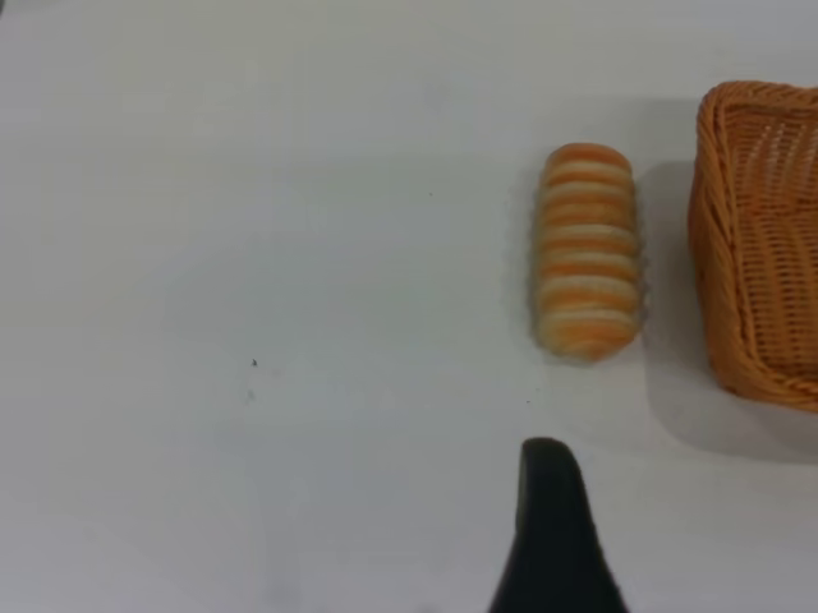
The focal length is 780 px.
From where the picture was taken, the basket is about 0.495 m away.
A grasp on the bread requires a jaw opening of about 0.067 m.
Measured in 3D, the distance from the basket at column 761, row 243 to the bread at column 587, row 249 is 0.116 m.
